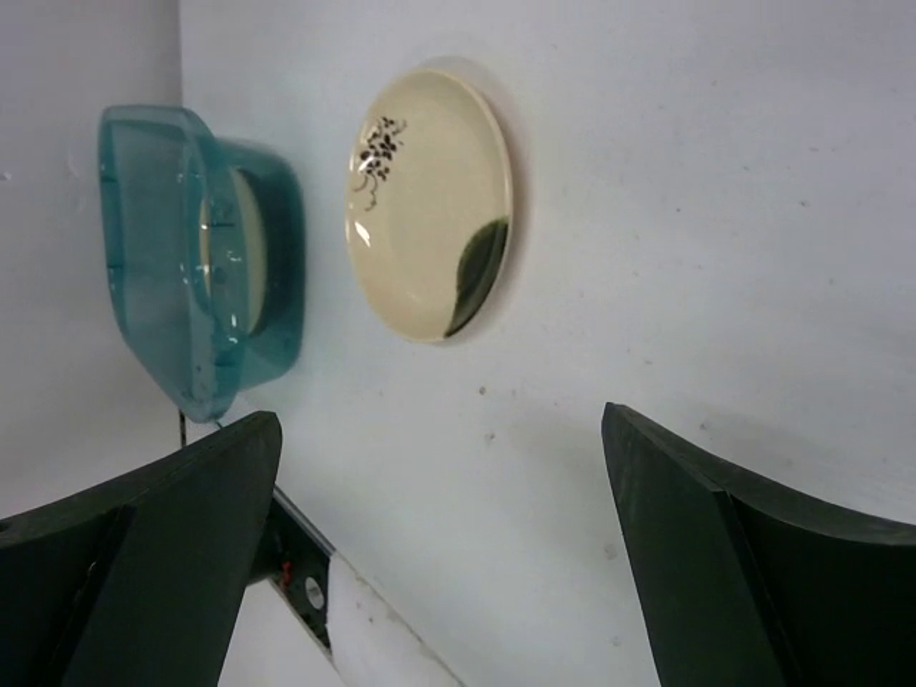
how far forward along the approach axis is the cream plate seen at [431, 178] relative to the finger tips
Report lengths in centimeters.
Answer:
Something like 20.4 centimeters.
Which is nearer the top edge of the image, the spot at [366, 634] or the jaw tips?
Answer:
The jaw tips are nearer the top of the image than the spot at [366, 634].
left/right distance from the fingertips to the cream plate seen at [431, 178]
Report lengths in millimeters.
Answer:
11 millimeters to the left or so.
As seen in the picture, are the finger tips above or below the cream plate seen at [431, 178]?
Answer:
The finger tips appear below the cream plate seen at [431, 178] in the picture.
